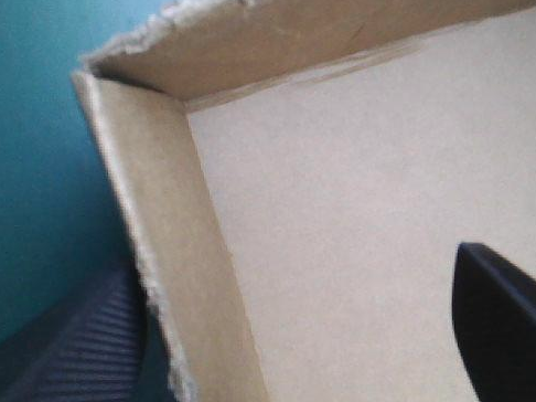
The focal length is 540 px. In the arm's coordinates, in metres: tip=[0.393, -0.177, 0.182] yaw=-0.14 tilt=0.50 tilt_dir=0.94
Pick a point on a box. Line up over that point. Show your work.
Box: at (405, 94)
Going straight down, the gripper lands at: (241, 248)
Offset right in the picture ≈ 0.063 m
Offset up in the picture ≈ 0.056 m
Picture right, in the arm's axes = (cos(yaw), sin(yaw)) = (cos(-0.14), sin(-0.14)) = (0.990, -0.140)
Picture up, in the arm's axes = (-sin(yaw), cos(yaw)) = (0.140, 0.990)
Move = offset right × picture right + offset up × picture up = 0.063 × (0.990, -0.140) + 0.056 × (0.140, 0.990) = (0.070, 0.047) m
New position = tip + move = (0.393, -0.177) + (0.070, 0.047) = (0.463, -0.130) m
Length of the move = √(0.070² + 0.047²) = 0.084 m
Already lined up (within 0.02 m)? 0.084 ≥ 0.02, so no
